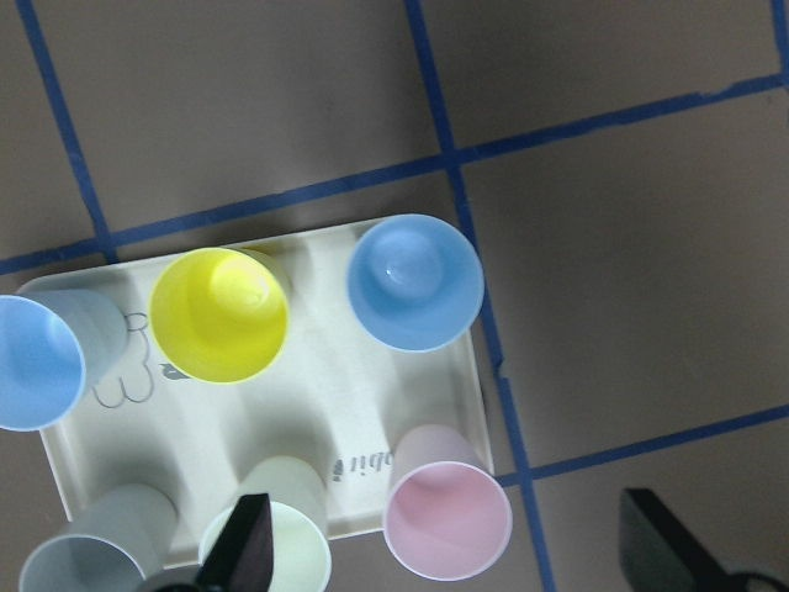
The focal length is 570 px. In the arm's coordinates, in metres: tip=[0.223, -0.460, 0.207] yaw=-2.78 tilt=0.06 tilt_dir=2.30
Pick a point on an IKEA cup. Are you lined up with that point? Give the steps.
IKEA cup: pixel (42, 369)
Going straight down, the gripper lands at: (414, 357)
Error right in the image ≈ -0.213 m
Error up in the image ≈ -0.008 m
Image right, in the arm's axes = (cos(yaw), sin(yaw)) = (cos(-2.78), sin(-2.78)) = (-0.935, -0.354)
Image up, in the arm's axes = (-sin(yaw), cos(yaw)) = (0.354, -0.935)
Move = error right × image right + error up × image up = -0.213 × (-0.935, -0.354) + (-0.008) × (0.354, -0.935) = (0.196, 0.083) m
Goal = tip + move = (0.223, -0.460) + (0.196, 0.083) = (0.419, -0.377) m
Distance to move = √(0.196² + 0.083²) = 0.213 m
Lined up (within 0.02 m)? 0.213 ≥ 0.02, so no
